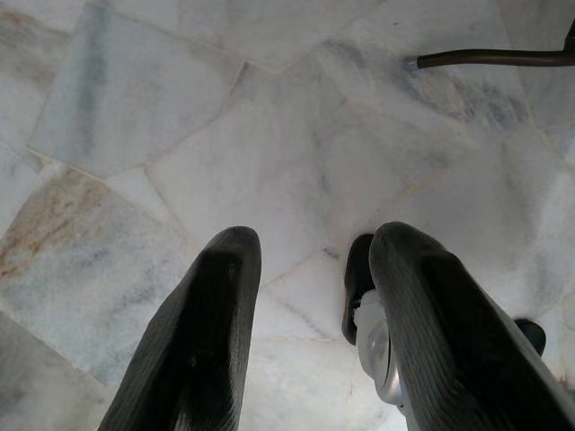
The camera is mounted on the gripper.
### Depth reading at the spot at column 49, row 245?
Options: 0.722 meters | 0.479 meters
0.722 meters

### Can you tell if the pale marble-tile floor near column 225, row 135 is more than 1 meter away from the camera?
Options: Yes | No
No

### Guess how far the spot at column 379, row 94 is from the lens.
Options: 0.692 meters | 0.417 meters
0.692 meters

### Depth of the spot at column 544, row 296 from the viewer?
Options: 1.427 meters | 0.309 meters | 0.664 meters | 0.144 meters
0.664 meters

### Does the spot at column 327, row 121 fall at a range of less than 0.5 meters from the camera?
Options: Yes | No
No

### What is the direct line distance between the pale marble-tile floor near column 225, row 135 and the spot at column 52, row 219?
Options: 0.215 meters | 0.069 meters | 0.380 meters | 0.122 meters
0.380 meters

